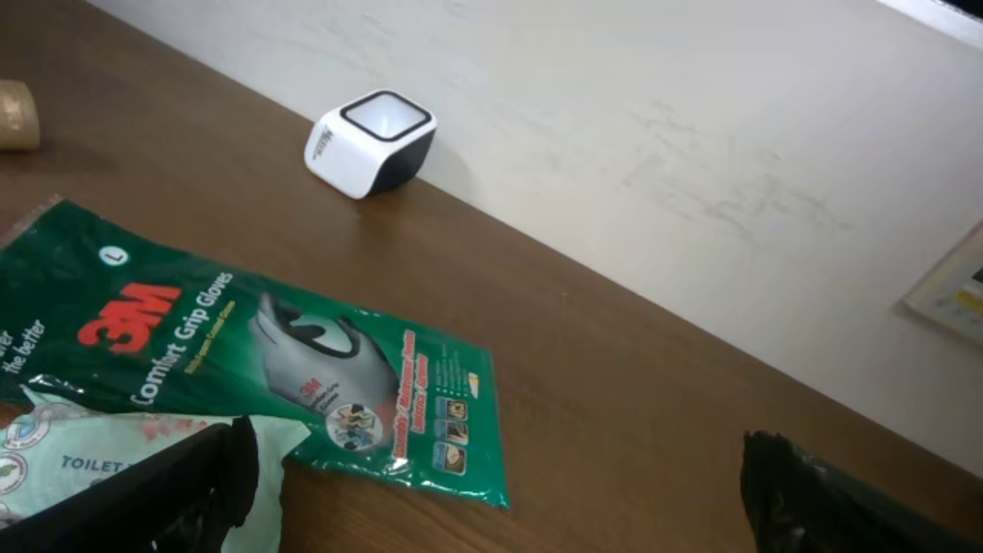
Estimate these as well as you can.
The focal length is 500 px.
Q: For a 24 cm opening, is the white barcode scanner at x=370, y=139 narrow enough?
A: yes
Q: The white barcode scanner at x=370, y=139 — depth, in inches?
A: 20.0
